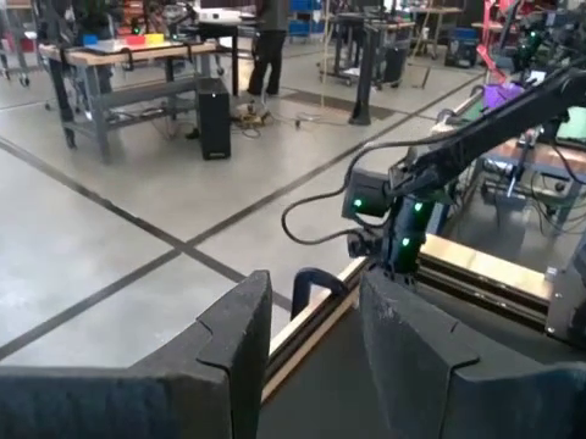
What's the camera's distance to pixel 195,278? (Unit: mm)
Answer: ~2077 mm
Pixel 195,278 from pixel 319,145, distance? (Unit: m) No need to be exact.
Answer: ~2.20 m
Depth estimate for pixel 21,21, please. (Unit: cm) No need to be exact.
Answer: ~490 cm
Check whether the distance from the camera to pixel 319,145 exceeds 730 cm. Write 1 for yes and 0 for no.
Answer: 0
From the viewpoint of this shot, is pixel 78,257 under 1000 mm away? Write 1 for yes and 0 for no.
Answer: 0
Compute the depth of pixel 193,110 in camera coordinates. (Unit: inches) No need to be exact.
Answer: ~157 in
